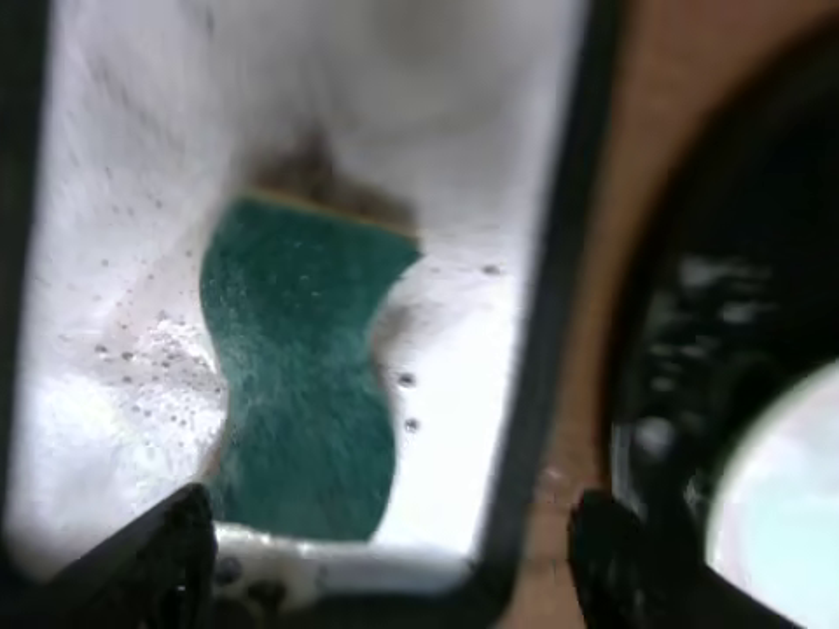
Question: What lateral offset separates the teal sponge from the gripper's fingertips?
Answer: Measured sideways from the fingers, the position of the teal sponge is 27 mm left.

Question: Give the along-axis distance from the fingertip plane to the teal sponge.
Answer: Ignoring sideways offset, the teal sponge is ahead of the fingertips along the approach axis by 97 mm.

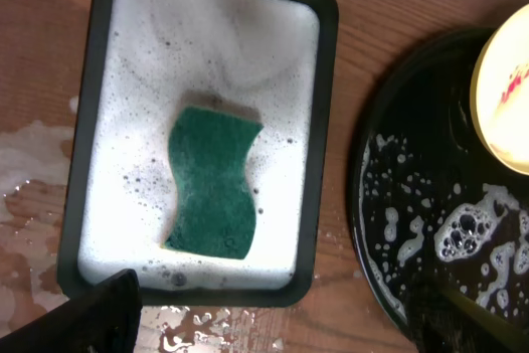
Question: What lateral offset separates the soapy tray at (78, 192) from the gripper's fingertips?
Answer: Measured sideways from the fingers, the position of the soapy tray is 145 mm left.

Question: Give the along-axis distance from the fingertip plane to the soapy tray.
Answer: Ignoring sideways offset, the soapy tray is ahead of the fingertips along the approach axis by 140 mm.

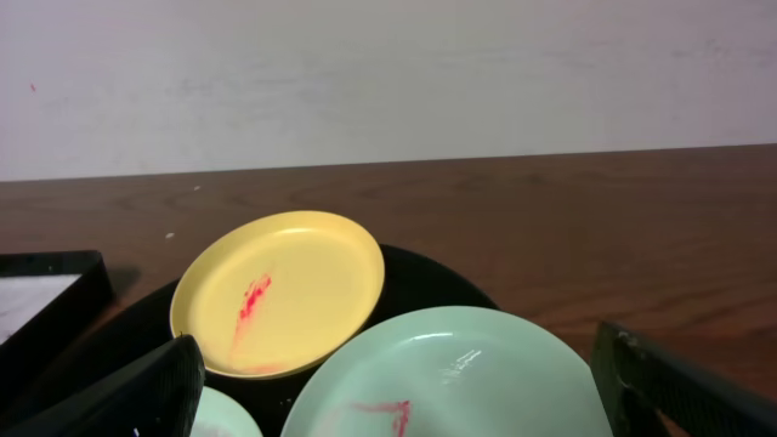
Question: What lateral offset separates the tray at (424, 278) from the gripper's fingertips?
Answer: Measured sideways from the fingers, the position of the tray at (424, 278) is 33 mm right.

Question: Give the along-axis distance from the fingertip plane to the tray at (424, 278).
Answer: Ignoring sideways offset, the tray at (424, 278) is ahead of the fingertips along the approach axis by 225 mm.

